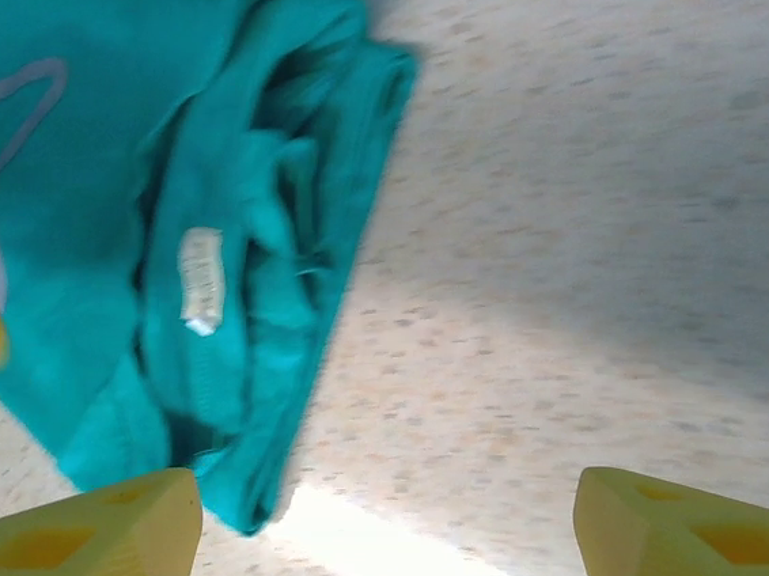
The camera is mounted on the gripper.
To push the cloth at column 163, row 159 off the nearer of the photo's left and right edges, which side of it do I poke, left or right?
Right
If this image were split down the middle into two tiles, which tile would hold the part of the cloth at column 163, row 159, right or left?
Left
